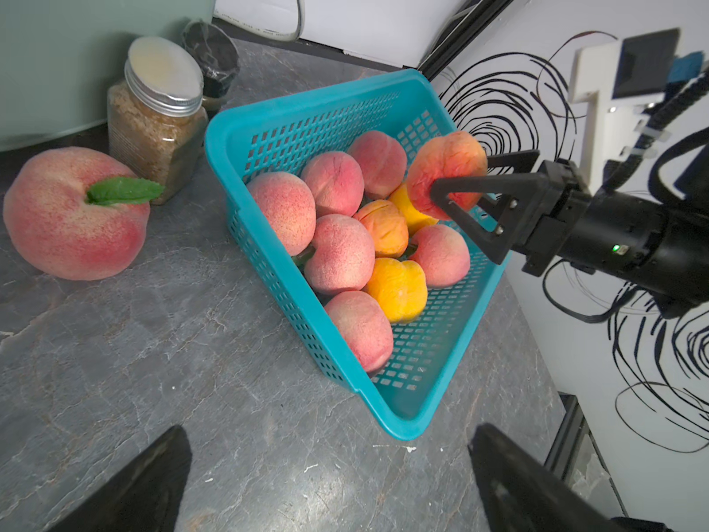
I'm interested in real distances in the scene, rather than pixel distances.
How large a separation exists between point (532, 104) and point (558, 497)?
27.17 inches

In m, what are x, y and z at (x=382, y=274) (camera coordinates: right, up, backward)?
(0.028, -0.009, -0.318)

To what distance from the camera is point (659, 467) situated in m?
0.592

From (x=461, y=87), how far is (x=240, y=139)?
0.620 metres

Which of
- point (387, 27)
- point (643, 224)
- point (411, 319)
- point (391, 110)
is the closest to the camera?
point (643, 224)

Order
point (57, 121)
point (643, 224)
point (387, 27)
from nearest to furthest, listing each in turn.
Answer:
point (57, 121), point (643, 224), point (387, 27)

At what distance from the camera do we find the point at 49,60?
0.530 ft

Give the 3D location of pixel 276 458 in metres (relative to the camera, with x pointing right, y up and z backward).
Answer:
(-0.070, -0.159, -0.256)

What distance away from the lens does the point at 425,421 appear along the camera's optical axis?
0.234 m

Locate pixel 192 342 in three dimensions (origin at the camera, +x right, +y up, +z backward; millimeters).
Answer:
(-137, -60, -239)

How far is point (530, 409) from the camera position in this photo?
1.774 ft

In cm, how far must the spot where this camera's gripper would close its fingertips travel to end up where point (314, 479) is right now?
22.4

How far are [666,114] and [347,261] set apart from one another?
23.5cm

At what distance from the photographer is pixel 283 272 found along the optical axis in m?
0.195

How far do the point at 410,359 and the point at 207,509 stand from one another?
0.659 feet

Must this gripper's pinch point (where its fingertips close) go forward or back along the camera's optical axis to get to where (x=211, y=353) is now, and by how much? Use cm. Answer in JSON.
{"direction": "forward", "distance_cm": 15.1}

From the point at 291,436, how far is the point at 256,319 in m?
0.106

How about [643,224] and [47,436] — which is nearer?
[47,436]

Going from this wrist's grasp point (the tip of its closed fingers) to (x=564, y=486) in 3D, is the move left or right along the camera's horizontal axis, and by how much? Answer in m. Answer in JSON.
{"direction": "right", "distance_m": 0.056}

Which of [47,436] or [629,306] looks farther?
[629,306]

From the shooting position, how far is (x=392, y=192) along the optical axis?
0.403 metres

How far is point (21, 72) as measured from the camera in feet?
0.512

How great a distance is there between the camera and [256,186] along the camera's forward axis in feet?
0.813

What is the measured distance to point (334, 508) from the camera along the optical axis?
27.5cm

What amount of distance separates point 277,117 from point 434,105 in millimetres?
269

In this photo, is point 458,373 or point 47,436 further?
point 458,373

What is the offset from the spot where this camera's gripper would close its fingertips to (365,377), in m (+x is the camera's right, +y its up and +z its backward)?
(0.015, -0.023, -0.118)
